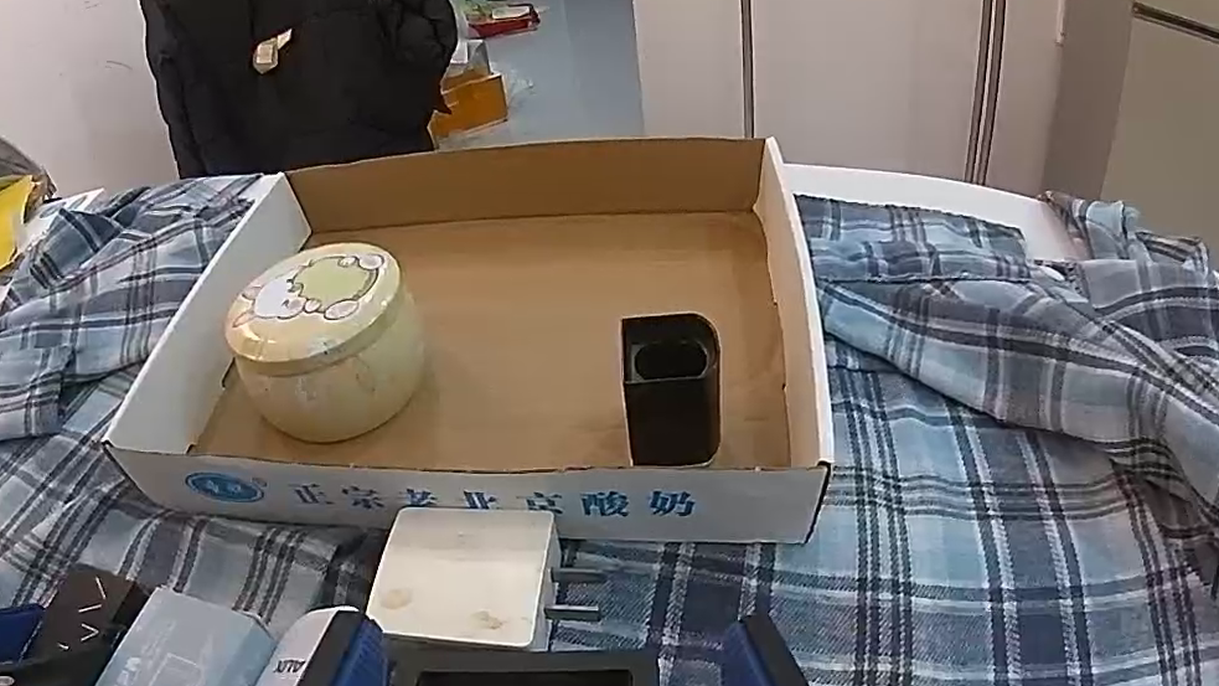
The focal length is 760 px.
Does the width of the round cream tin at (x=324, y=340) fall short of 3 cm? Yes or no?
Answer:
No
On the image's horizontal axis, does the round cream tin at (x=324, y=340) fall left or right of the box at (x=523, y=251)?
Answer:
Left
